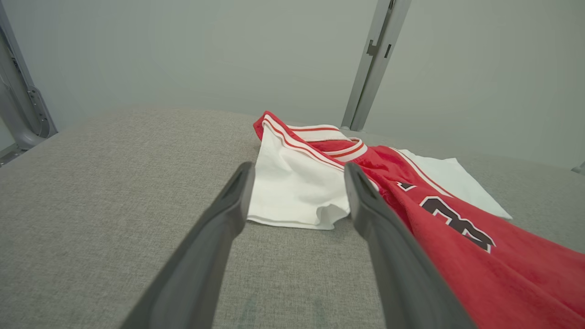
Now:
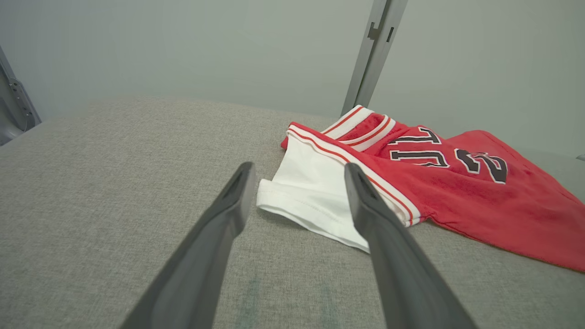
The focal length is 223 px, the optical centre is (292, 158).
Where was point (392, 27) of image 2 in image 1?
[389, 44]
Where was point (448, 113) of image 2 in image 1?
[444, 125]
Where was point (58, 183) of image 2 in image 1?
[89, 181]
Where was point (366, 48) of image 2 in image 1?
[365, 64]
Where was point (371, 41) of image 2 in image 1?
[370, 57]
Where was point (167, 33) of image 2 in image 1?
[179, 47]
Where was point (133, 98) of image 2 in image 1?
[150, 107]
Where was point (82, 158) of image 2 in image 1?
[109, 160]
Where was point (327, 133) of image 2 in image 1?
moved
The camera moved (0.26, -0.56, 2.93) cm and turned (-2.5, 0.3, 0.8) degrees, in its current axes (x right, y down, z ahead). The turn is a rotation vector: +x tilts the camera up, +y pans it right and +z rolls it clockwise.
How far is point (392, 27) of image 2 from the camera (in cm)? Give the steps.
Match in image 1: (389, 44)
Lens distortion: small
With the camera's turn undone = (389, 44) rotated by (2.5, -0.3, -0.8) degrees = (388, 30)
Shift in x = 388 - 392 = -4 px, too small to triangulate
Depth: about 55.4 cm
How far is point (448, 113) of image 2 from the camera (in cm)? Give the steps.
Match in image 1: (444, 125)
Lens distortion: small
With the camera's turn undone = (444, 125) rotated by (2.5, -0.3, -0.8) degrees = (443, 113)
Shift in x = 443 - 448 = -5 px, too small to triangulate
Depth: about 69.5 cm
